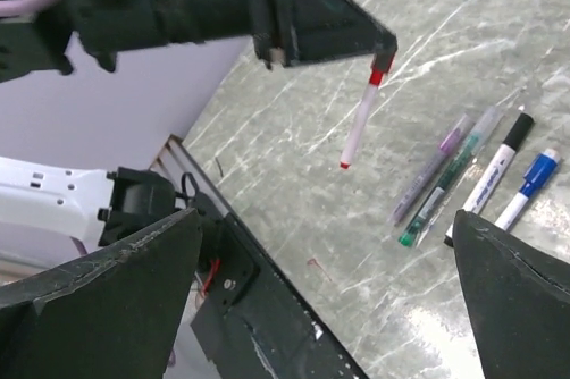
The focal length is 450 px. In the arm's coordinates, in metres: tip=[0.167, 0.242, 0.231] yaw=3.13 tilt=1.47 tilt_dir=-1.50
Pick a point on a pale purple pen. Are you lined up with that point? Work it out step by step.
Pale purple pen: at (434, 169)
Spot straight below the gripper: (550, 333)
Gap right in the image ≈ -0.063 m
Gap up in the image ≈ 0.147 m
Image right, in the arm's axes = (cos(yaw), sin(yaw)) = (cos(3.13), sin(3.13)) = (-1.000, 0.012)
Image up, in the arm's axes = (-sin(yaw), cos(yaw)) = (-0.012, -1.000)
Move = gap right × image right + gap up × image up = -0.063 × (-1.000, 0.012) + 0.147 × (-0.012, -1.000) = (0.061, -0.148) m
New position = tip + move = (0.167, 0.242) + (0.061, -0.148) = (0.228, 0.094) m
Length of the move = √(0.061² + (-0.148)²) = 0.160 m
Lined up (within 0.02 m)? 0.160 ≥ 0.02, so no
